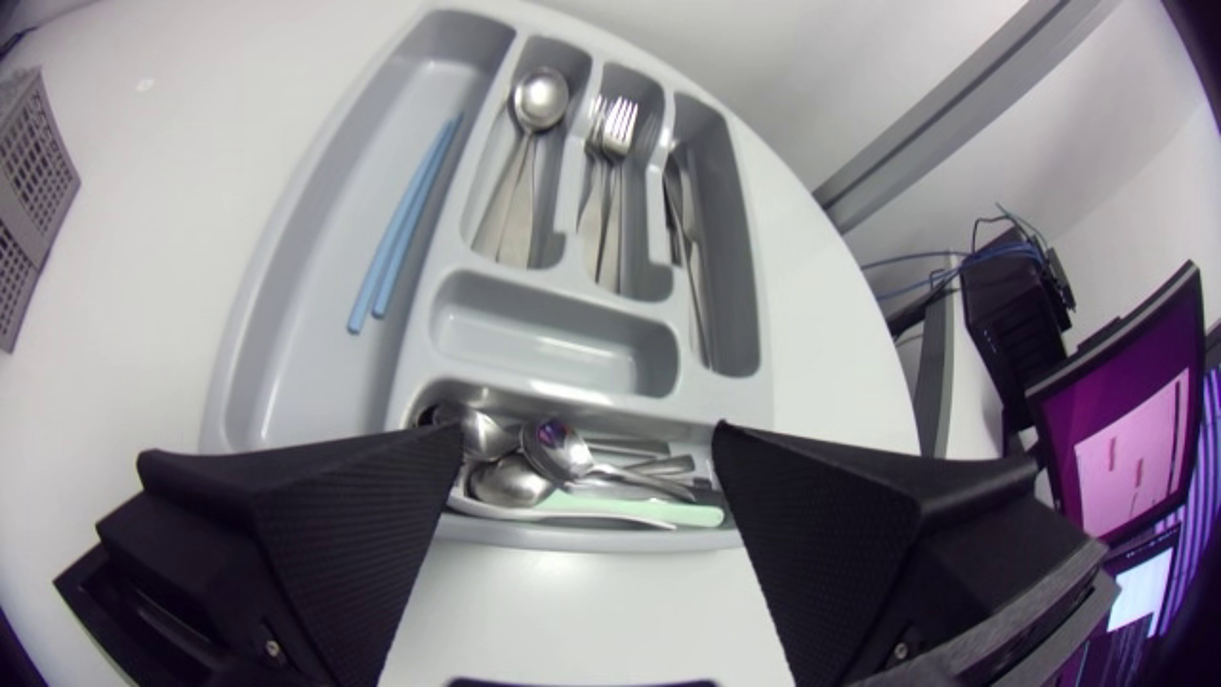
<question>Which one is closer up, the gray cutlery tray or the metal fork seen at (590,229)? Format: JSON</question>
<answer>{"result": "gray cutlery tray"}</answer>
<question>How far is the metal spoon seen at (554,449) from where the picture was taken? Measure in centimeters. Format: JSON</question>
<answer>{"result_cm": 19}</answer>
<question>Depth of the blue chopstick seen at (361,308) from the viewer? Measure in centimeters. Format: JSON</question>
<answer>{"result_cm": 20}</answer>
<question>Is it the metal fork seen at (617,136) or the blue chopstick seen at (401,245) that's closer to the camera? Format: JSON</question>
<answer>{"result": "blue chopstick"}</answer>
